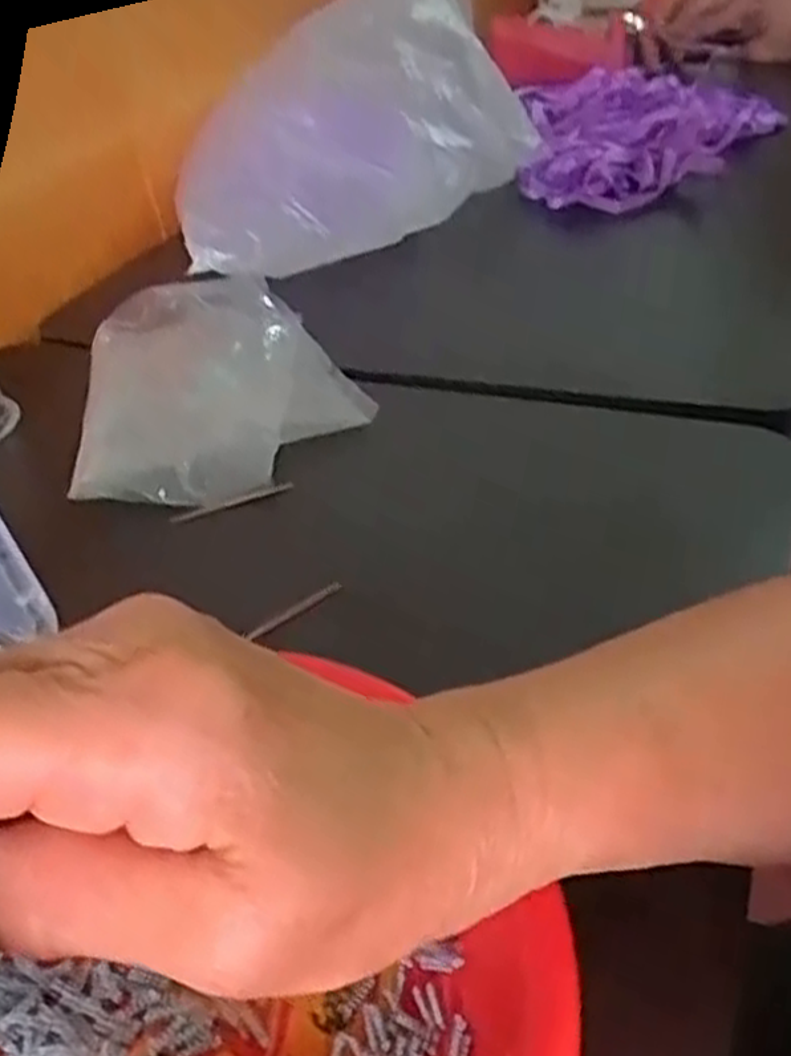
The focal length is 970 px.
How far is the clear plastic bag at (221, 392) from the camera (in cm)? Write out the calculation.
Edge pixels: (85, 404), (377, 406)
Actual size ≈ 16.2 cm
Apparent size = √((377 - 85)² + (406 - 404)²) = 292 px
Depth = focal length × actual size / apparent size = 970 × 16.2 / 292 = 53.8 cm
